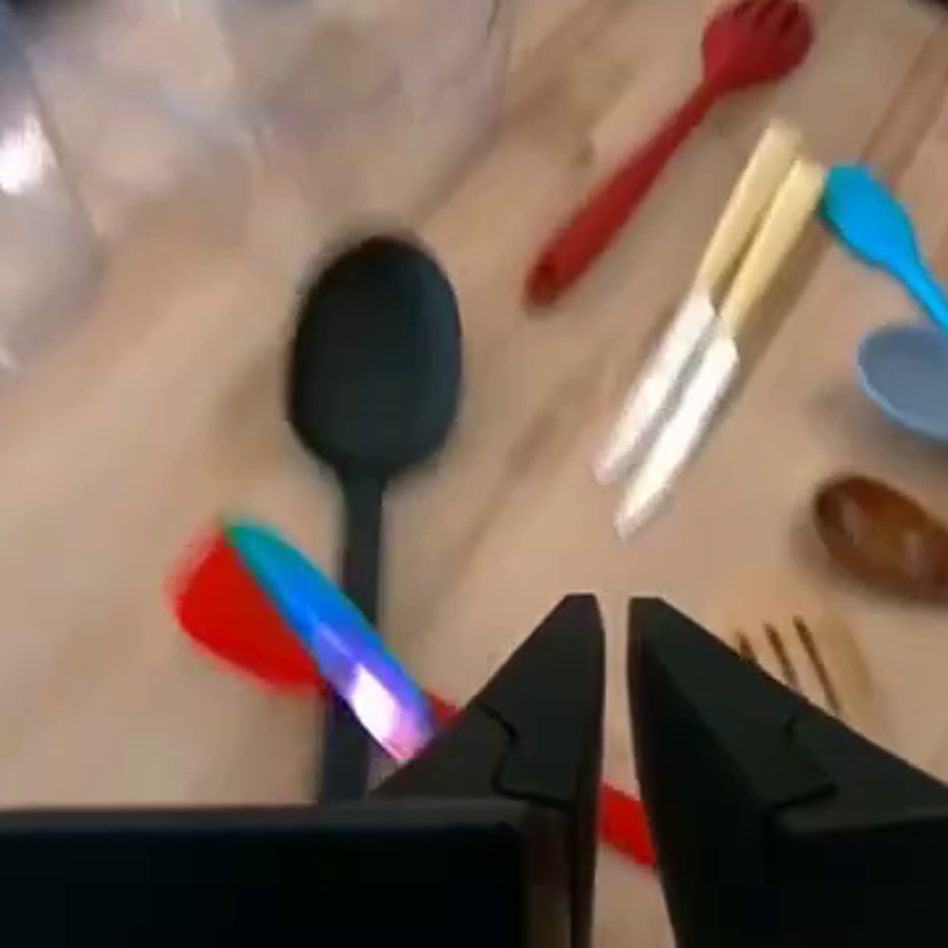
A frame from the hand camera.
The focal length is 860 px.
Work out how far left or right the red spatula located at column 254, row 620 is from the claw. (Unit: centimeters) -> 10.2 centimeters to the left
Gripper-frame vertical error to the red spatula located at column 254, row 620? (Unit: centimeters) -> 8.0 centimeters down
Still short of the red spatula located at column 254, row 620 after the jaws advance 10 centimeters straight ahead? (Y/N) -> Y
